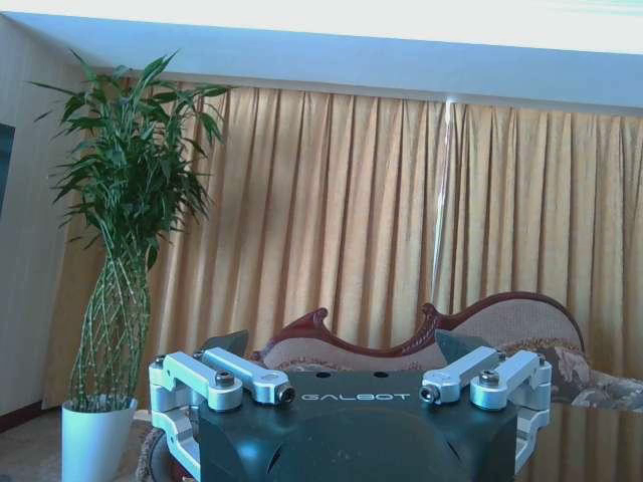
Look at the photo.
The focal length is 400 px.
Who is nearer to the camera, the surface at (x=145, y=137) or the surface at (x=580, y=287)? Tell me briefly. Looks like the surface at (x=145, y=137).
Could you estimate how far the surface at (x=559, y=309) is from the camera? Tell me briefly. That's 2.02 m.
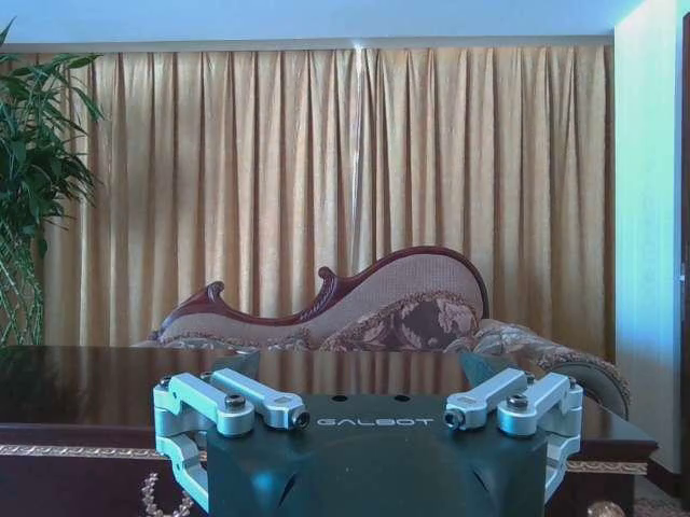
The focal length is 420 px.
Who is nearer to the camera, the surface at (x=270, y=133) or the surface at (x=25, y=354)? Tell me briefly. Looks like the surface at (x=25, y=354).
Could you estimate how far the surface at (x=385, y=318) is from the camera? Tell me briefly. That's 1.86 m.
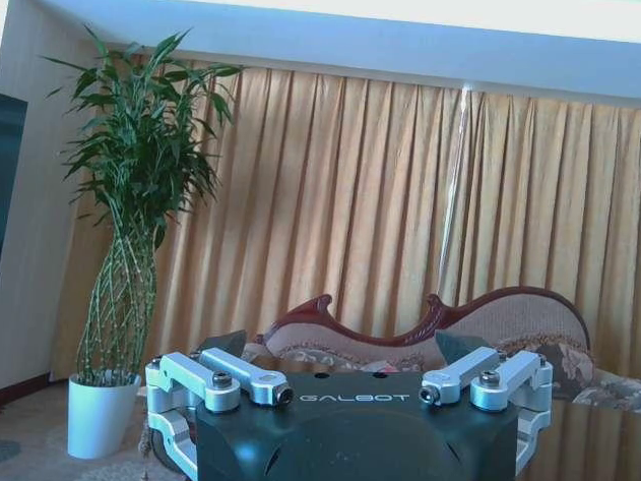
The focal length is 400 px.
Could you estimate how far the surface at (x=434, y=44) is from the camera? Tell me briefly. That's 2.08 m.
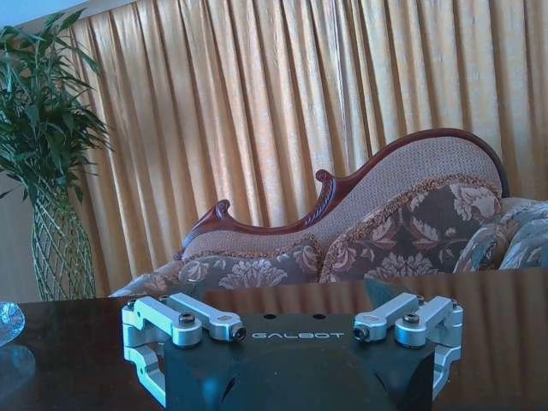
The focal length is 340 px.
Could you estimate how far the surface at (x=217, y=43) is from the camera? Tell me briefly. That's 2.26 m.
